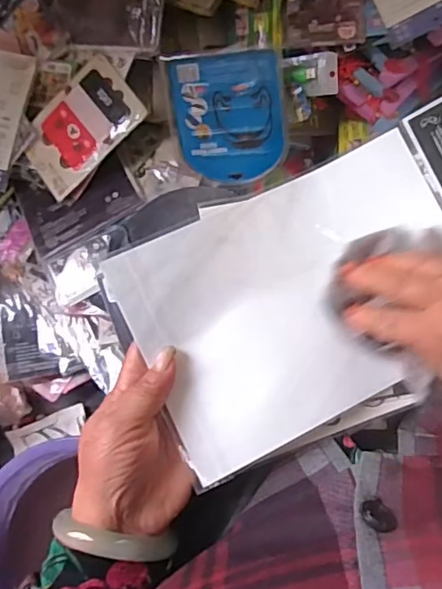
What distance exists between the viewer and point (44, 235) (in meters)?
0.803

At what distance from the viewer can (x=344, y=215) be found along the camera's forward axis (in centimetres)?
36.9

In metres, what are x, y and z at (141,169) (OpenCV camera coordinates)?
(-0.105, -0.178, 0.796)

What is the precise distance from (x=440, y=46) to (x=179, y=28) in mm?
355

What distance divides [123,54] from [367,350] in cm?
60.0

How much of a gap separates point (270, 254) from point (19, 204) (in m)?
0.582

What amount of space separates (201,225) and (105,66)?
51.1cm

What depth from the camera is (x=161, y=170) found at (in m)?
0.787

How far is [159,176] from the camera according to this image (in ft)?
2.573

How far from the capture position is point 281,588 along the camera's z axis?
0.225 m

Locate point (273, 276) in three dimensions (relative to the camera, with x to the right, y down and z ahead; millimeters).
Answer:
(38, -13, 370)

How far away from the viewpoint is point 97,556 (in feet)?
1.071

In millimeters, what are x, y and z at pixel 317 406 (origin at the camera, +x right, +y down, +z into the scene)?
(66, 74, 357)

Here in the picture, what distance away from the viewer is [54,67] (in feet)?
2.709

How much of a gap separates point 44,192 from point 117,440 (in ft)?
1.923

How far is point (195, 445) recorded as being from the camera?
0.350m

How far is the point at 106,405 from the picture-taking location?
348 mm
